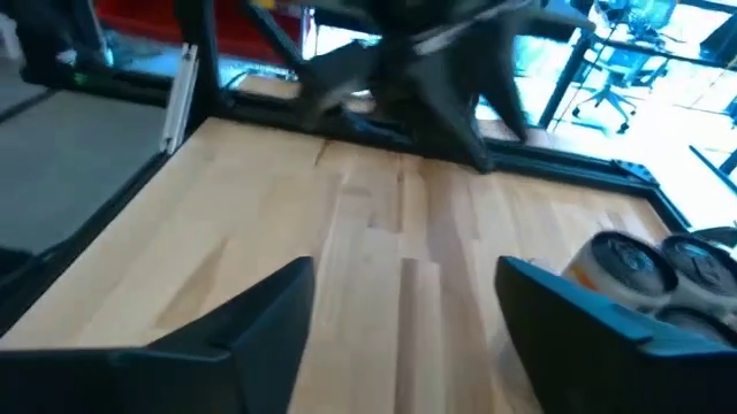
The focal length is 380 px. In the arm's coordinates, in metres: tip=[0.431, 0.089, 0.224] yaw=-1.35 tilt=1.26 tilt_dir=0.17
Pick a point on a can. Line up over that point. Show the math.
Can: at (617, 266)
Where the gripper would land: below the picture
Offset right in the picture ≈ 0.156 m
Offset up in the picture ≈ 0.089 m
Picture right, in the arm's axes = (cos(yaw), sin(yaw)) = (cos(-1.35), sin(-1.35)) = (0.219, -0.976)
Picture up, in the arm's axes = (-sin(yaw), cos(yaw)) = (0.976, 0.219)
Move = offset right * picture right + offset up * picture up = 0.156 * (0.219, -0.976) + 0.089 * (0.976, 0.219) = (0.121, -0.133) m
Target = tip + move = (0.431, 0.089) + (0.121, -0.133) = (0.552, -0.044) m
Distance to move = sqrt(0.121^2 + (-0.133)^2) = 0.180 m
Lined up to begin with (within 0.02 m)? 0.180 >= 0.02, so no
